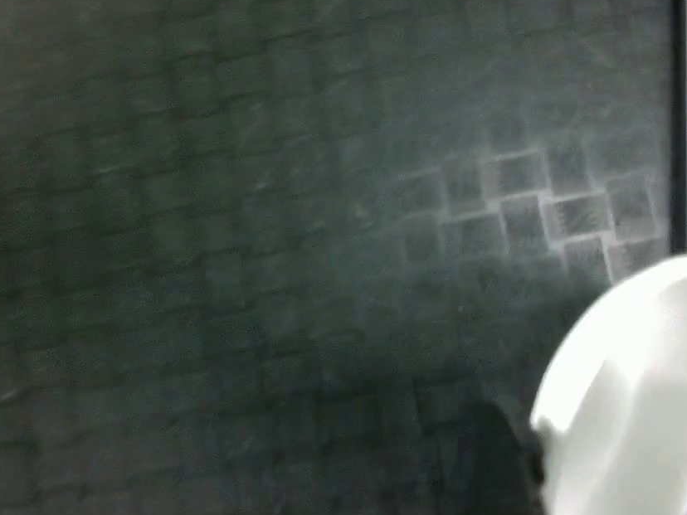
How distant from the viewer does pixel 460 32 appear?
0.644 feet

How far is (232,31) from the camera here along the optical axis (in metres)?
0.203

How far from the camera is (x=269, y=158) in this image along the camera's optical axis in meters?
0.196

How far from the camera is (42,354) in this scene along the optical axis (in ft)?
0.638

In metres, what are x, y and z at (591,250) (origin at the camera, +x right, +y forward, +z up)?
(0.061, 0.185, 0.002)

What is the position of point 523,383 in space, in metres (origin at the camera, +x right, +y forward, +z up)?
(0.044, 0.183, -0.031)

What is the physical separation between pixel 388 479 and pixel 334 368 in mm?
30

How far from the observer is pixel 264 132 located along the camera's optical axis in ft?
0.648

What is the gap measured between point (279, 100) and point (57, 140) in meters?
0.061

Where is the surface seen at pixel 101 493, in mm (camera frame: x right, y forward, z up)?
(-60, 188, -59)

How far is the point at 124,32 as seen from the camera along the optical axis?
0.206 m

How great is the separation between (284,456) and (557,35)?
0.127 metres

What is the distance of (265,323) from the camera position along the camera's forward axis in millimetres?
190

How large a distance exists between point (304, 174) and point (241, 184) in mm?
17

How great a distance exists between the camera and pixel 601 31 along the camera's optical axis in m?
0.193

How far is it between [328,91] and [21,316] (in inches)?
3.92

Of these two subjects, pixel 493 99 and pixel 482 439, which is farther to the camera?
pixel 493 99

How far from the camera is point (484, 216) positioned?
0.188 metres

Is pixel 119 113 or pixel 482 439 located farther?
pixel 119 113

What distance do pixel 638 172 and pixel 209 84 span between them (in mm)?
112

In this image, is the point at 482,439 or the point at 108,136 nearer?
the point at 482,439
